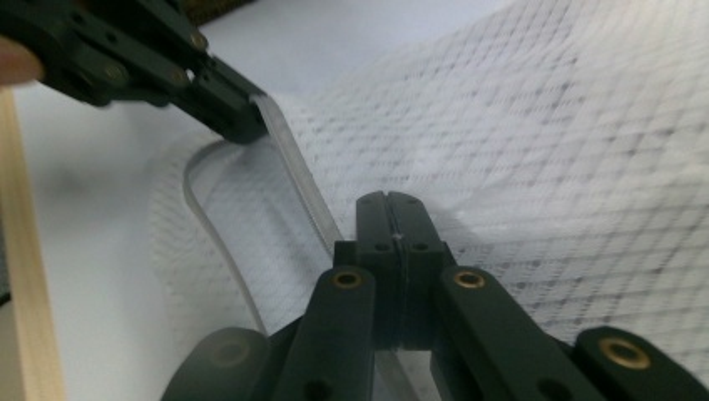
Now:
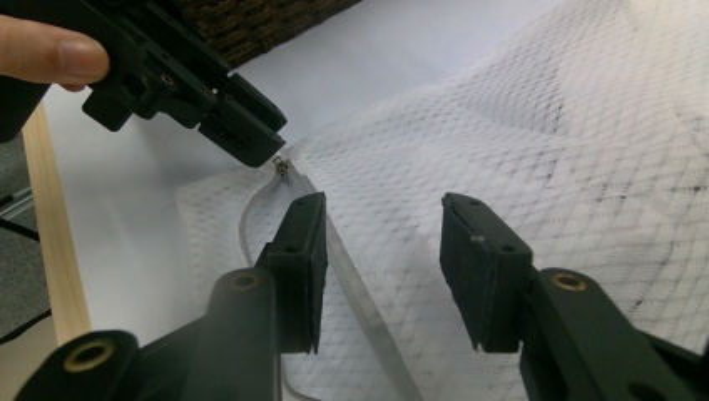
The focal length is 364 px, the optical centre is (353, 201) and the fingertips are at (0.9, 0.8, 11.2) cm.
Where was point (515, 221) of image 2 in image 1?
[530, 168]
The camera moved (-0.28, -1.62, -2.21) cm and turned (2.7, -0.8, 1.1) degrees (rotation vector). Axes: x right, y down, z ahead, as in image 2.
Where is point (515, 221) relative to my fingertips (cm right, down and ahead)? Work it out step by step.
In image 1: (530, 168)
Lens distortion: small
With the camera's turn undone = (530, 168) rotated by (-2.7, 0.8, -1.1) degrees = (535, 182)
Disparity in y = 182 − 221 = -39 px
Pixels from centre = 182 − 201 = -19 px
Depth = (focal length × move down − pixels from centre × move ahead) ÷ disparity = (364 × (-1.62) − (-19) × (-2.21)) ÷ (-39) = (-589.68 − 41.99) ÷ (-39) = -631.67 ÷ (-39) = 16.2 cm
Right of the camera = (x − centre x) × depth ÷ focal length = (515 − 353) × 16.2 ÷ 364 = 7.2 cm
Down from the camera = (y − centre y) × depth ÷ focal length = (221 − 201) × 16.2 ÷ 364 = 0.9 cm
Offset = (right, down, depth) − fingertips = (7.2, 0.9, 16.2) − (0.9, 0.8, 11.2) = (6.3, 0.1, 5.0) cm
If I closed now, would that point be between the fingertips? no
